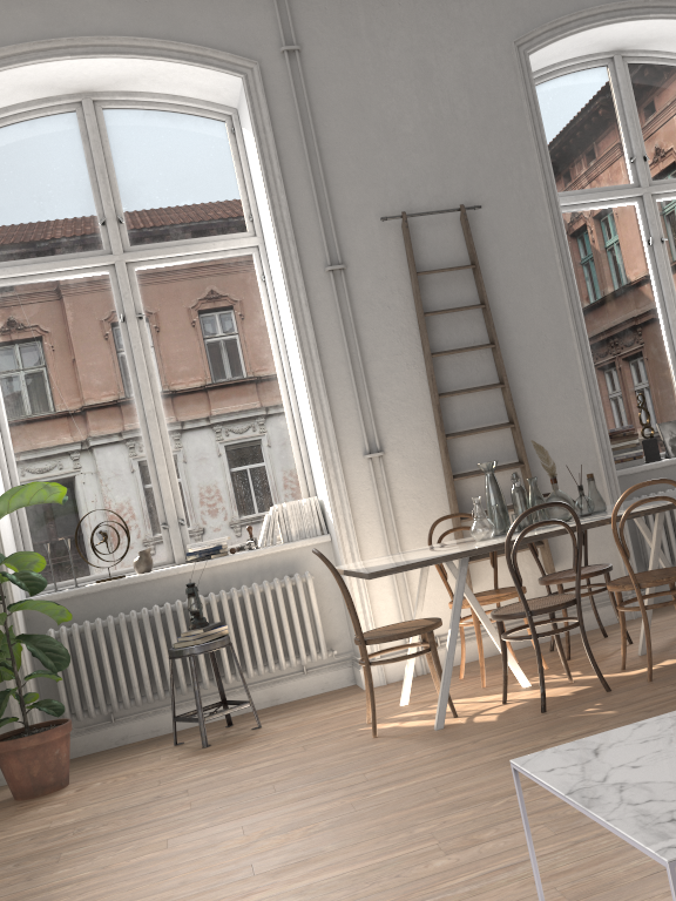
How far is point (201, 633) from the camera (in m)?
5.724
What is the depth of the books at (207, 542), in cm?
631.9
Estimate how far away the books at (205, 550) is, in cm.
630.4
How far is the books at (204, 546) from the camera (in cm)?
629.3
